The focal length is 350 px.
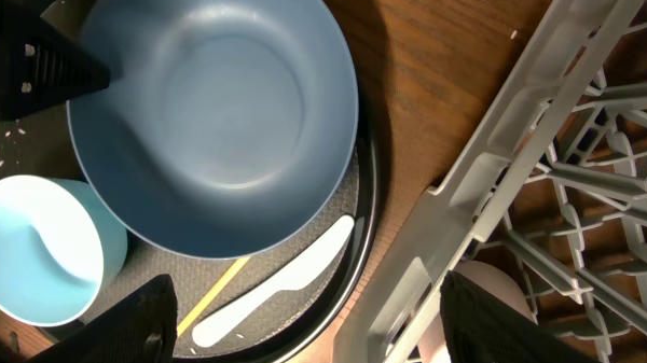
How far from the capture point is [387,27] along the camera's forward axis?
0.817 feet

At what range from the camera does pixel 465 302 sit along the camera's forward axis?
87 mm

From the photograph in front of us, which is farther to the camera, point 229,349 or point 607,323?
point 229,349

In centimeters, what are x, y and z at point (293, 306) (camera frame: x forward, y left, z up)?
(28.4, 2.4, -10.1)

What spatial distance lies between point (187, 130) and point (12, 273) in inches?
7.56

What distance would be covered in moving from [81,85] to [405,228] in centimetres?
24.4

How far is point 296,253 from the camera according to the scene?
0.278 m

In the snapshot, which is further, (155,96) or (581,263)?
(155,96)

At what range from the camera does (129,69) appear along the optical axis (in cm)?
25.8

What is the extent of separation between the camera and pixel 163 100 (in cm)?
27.3

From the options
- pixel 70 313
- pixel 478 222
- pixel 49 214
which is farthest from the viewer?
pixel 49 214

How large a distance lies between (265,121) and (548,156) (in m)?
0.196

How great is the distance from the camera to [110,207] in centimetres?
24.0

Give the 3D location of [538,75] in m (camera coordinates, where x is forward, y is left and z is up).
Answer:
(0.186, -0.113, 0.056)

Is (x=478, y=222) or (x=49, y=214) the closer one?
(x=478, y=222)

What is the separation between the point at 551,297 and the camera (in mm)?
260

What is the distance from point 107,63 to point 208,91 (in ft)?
0.239

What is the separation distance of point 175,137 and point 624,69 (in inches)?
12.49

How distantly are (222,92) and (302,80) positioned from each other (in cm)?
6.5

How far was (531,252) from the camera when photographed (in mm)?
212

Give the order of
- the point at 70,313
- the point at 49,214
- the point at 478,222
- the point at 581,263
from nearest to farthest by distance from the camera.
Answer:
the point at 478,222, the point at 581,263, the point at 70,313, the point at 49,214

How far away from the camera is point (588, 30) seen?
0.171 metres

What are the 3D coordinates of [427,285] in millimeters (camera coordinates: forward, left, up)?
(207, -61, -61)
